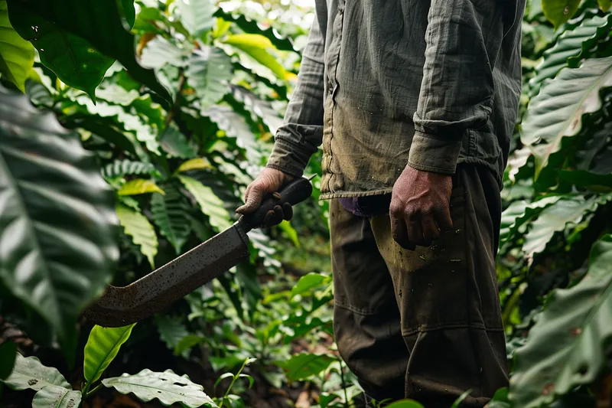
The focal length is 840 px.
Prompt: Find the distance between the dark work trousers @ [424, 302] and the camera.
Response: 167.4 cm

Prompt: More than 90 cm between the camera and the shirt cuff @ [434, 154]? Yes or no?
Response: Yes

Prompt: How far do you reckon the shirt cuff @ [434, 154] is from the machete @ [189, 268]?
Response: 56.5 cm

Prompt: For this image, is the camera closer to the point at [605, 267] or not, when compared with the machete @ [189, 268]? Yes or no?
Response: Yes

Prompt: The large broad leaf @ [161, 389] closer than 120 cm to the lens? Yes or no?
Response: No

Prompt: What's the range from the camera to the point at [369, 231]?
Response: 185.9 cm

